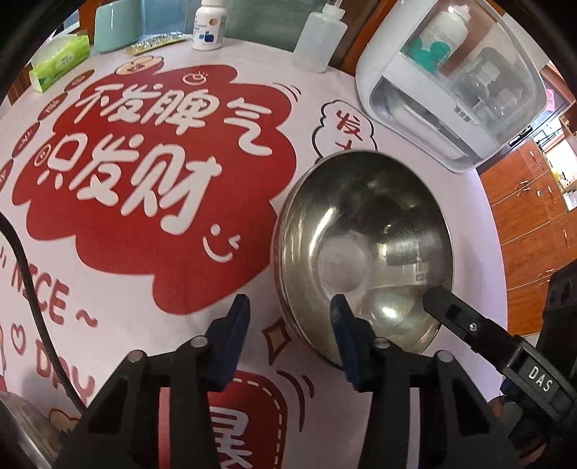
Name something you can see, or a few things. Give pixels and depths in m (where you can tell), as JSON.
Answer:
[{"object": "white appliance", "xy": [451, 83]}, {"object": "metal bowl", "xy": [364, 249], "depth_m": 0.152}]

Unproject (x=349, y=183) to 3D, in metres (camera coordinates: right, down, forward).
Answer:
(0.039, -0.039, 0.131)

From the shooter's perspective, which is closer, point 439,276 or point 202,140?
point 439,276

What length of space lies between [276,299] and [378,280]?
0.07 m

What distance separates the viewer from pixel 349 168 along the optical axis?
0.412ft

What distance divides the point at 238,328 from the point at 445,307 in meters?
0.12

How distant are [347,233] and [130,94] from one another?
0.29 metres

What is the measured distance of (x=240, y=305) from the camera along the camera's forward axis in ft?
0.33

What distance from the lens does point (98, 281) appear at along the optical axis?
113 millimetres

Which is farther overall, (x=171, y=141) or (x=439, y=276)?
(x=171, y=141)

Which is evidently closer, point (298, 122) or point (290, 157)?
point (290, 157)

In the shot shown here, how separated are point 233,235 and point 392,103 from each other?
0.28 m

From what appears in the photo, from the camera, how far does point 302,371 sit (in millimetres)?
137

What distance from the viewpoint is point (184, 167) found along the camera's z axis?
0.529 ft

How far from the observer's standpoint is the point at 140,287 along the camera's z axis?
0.12 m

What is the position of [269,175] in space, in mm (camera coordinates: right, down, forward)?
(-15, -59, 182)

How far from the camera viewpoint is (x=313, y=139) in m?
0.21

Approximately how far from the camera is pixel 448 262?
0.12 meters
